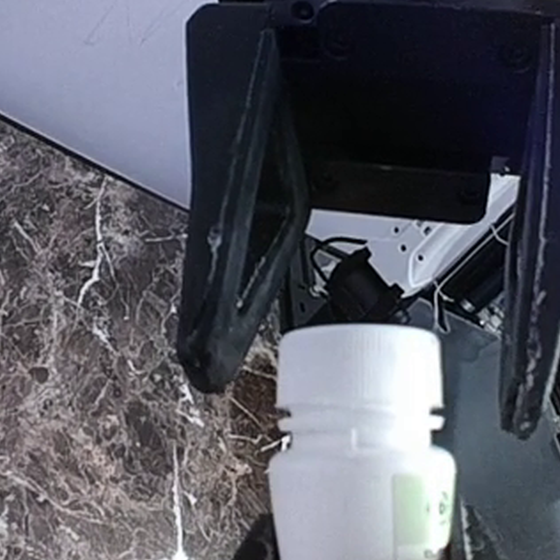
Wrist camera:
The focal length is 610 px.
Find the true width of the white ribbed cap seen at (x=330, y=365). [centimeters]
About 1.1 centimeters.
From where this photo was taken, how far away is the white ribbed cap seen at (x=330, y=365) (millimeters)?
That's 82 millimeters.
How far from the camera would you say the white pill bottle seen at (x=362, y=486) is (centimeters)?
The camera is 7.5 centimeters from the white pill bottle seen at (x=362, y=486).
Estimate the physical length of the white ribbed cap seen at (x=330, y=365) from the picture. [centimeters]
Estimated 2.4 centimeters.
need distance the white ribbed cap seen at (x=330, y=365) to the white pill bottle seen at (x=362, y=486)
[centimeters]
The distance is about 1.7 centimeters.
